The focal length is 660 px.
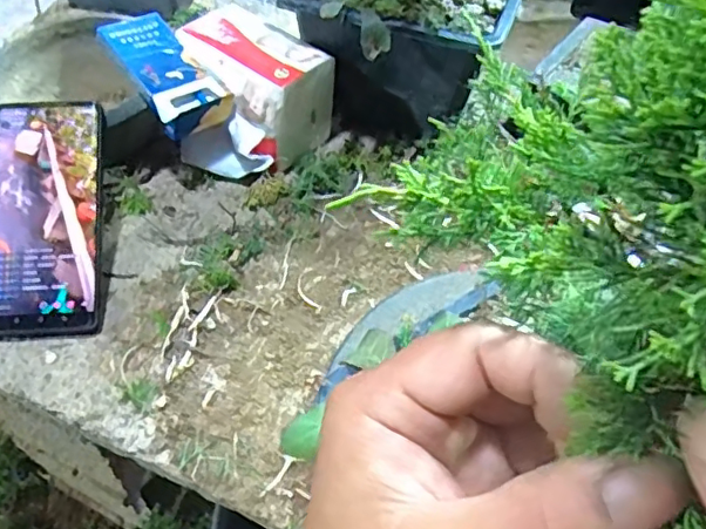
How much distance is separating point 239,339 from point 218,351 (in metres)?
0.017

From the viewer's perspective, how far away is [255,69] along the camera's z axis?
1.659 feet

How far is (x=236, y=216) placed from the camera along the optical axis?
1.715 ft

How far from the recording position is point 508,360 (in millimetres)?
188

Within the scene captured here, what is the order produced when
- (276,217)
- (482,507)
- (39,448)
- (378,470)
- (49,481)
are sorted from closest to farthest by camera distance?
1. (482,507)
2. (378,470)
3. (276,217)
4. (39,448)
5. (49,481)

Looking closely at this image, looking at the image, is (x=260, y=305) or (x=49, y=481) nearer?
(x=260, y=305)

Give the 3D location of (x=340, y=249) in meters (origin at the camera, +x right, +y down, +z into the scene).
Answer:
(-0.010, -0.012, 0.506)

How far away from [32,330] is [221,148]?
19.8cm

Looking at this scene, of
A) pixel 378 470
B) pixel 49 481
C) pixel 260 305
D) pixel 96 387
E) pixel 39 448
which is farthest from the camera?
pixel 49 481

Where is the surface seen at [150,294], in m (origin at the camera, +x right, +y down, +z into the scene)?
(-0.147, 0.022, 0.476)

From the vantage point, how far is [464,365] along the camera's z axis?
191 mm

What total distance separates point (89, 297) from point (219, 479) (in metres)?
0.156

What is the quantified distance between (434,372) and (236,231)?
0.344 m

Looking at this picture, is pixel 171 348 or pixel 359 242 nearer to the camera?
pixel 171 348

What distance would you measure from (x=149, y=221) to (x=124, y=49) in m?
0.133

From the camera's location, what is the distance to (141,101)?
49.3 cm

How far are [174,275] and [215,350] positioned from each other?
72 mm

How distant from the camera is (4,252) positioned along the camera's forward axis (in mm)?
447

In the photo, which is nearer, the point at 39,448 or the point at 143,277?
the point at 143,277

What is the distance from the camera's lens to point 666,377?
173 millimetres

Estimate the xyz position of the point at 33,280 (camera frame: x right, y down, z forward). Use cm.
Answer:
(-22.1, 1.1, 44.9)

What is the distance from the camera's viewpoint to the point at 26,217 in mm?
453

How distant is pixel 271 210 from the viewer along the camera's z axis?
524mm
